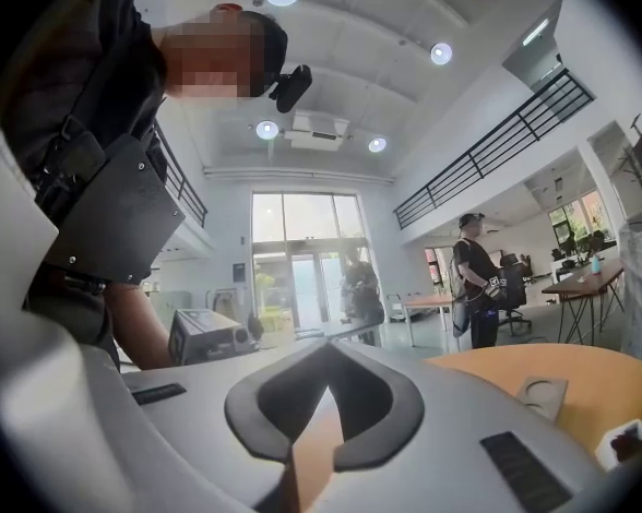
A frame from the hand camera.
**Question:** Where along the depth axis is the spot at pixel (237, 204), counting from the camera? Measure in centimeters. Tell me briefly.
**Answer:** Measured from the camera, the spot at pixel (237, 204) is 548.8 cm away.

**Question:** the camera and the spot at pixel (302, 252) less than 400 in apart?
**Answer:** yes

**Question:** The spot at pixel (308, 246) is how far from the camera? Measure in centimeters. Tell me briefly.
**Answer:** From where the picture was taken, the spot at pixel (308, 246) is about 618.7 cm away.

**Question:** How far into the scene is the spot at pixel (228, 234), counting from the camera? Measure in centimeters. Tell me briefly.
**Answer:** The depth of the spot at pixel (228, 234) is 516.0 cm.

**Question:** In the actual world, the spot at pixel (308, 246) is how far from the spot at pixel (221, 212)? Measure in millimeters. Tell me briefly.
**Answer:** distance from the spot at pixel (308, 246) to the spot at pixel (221, 212) is roughly 3385 mm

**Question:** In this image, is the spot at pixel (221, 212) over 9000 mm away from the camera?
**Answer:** no

